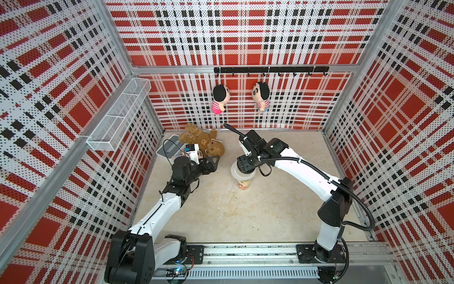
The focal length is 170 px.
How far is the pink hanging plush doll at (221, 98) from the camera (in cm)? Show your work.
Endpoints: (221, 83), (221, 114)
Actual span: about 16.7 cm
Span in pixels = 114 - 83 = 31 px
Depth = focal length * actual span / span in pixels = 170 * 16.7 / 31 = 91.6 cm
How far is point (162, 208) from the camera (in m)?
0.52
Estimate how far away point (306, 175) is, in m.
0.50
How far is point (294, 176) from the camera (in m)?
0.54
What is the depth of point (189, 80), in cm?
98.5
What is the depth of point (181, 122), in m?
1.24
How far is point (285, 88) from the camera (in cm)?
104.1
